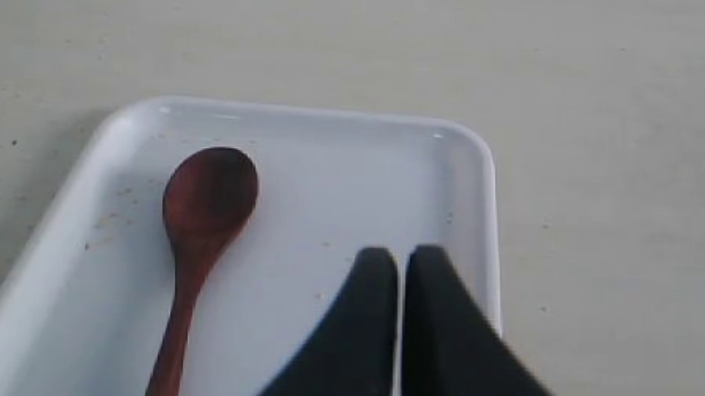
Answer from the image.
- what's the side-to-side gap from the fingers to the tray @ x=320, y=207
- Left by 4.1 centimeters
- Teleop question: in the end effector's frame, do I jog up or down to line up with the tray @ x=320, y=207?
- Down
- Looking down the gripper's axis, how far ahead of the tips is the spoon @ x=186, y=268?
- Approximately 18.2 centimeters
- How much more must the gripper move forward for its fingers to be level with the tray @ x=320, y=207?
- Approximately 23.5 centimeters
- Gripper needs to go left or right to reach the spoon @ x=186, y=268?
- Left
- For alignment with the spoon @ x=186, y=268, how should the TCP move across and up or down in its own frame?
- Left by 9.2 centimeters / down by 11.2 centimeters
